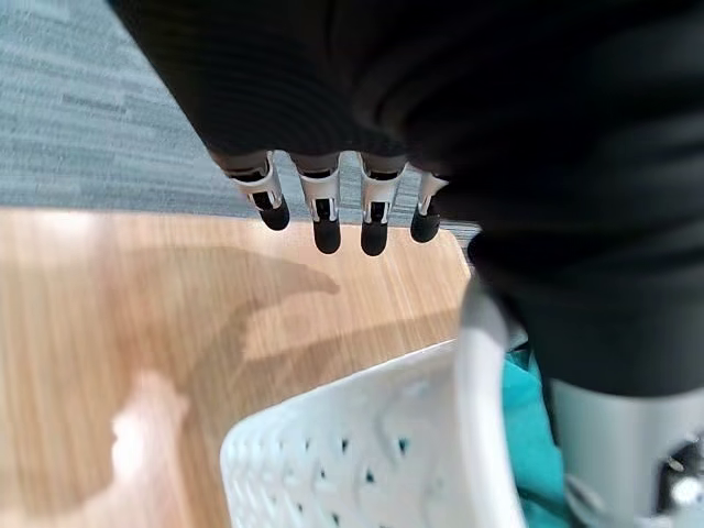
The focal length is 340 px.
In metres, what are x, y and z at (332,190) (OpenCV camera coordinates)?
(-0.012, -0.043, 0.157)

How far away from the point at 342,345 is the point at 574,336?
0.198 metres

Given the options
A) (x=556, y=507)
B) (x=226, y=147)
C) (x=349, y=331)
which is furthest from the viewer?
(x=349, y=331)

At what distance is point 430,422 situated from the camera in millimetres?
75

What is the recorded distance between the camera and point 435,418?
75 mm

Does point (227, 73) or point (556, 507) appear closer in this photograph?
point (227, 73)

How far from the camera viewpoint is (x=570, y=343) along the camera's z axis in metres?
0.063

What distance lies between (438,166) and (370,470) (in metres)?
0.075

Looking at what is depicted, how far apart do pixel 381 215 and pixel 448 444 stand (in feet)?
0.386

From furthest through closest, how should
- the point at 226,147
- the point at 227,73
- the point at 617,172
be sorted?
the point at 226,147
the point at 227,73
the point at 617,172

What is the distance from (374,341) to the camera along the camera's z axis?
0.266m

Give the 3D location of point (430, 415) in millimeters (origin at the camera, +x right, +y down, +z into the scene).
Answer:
(16, 29, 76)

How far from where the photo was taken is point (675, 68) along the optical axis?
0.129 feet

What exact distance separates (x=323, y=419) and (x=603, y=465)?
0.072 metres

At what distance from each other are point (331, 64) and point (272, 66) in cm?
1.2

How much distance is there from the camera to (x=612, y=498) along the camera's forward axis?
7.3cm

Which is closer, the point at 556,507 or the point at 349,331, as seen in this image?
the point at 556,507

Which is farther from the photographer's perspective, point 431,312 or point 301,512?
point 431,312

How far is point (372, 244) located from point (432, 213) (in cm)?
4.5

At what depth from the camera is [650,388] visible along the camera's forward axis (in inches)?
2.37

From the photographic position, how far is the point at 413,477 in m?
0.078

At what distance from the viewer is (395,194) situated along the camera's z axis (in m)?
0.153

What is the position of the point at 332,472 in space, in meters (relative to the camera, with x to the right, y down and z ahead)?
(-0.008, 0.054, 0.100)
